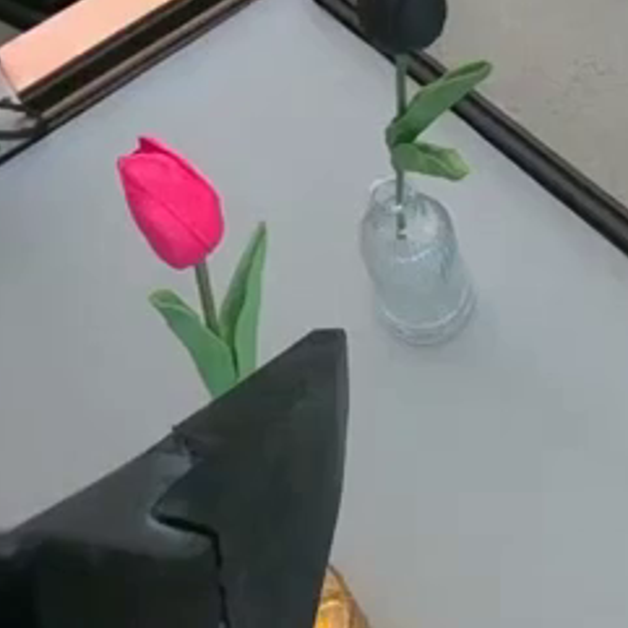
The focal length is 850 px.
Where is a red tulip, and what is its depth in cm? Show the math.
Location: (170, 196)
Opposite edges: (121, 157), (213, 249)
Apparent span = √((213 - 121)² + (249 - 157)²) = 130 px
Actual span ≈ 4.5 cm
Depth = focal length × actual span / apparent span = 850 × 4.5 / 130 = 29.4 cm
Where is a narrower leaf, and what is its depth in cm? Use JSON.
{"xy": [436, 97], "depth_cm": 37.5}
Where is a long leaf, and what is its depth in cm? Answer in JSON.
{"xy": [212, 355], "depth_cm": 30.5}
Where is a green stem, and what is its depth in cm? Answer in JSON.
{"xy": [204, 285], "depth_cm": 30.5}
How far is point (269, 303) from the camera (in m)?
0.611
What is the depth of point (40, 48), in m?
0.843
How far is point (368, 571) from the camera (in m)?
0.486
